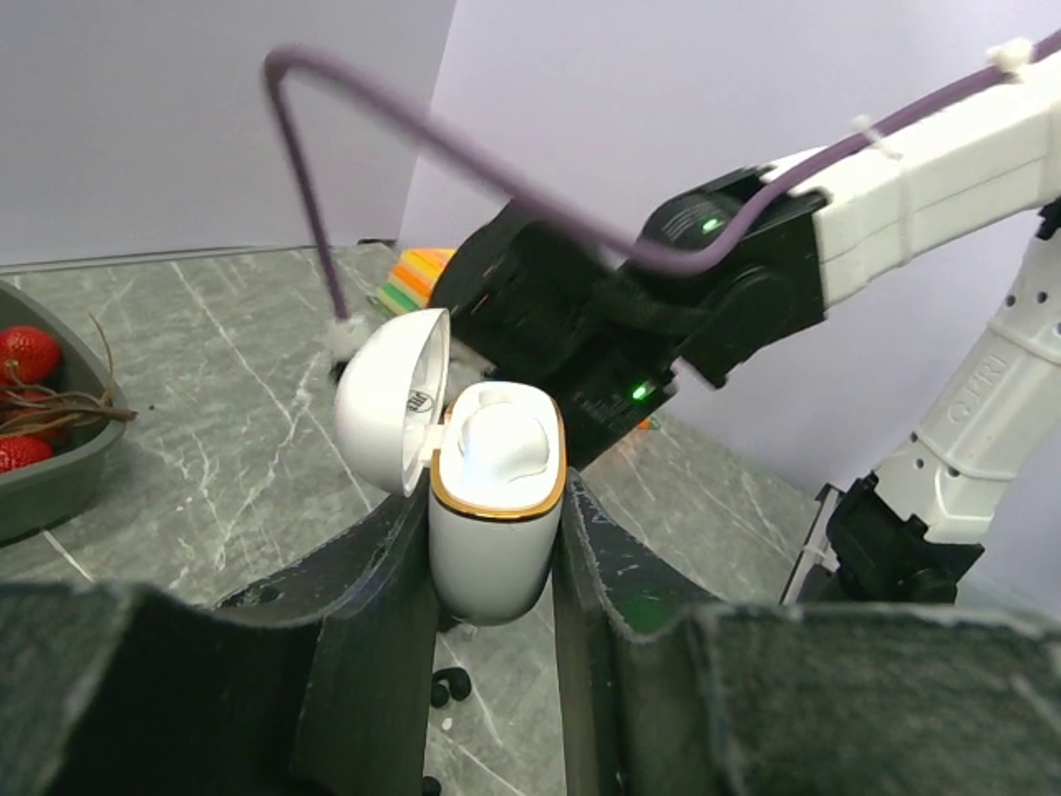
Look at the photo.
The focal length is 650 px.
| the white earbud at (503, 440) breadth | 1.4 cm. |
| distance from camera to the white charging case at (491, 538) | 10.3 cm. |
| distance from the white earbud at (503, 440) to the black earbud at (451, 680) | 31.4 cm. |
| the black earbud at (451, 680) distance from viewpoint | 37.9 cm. |
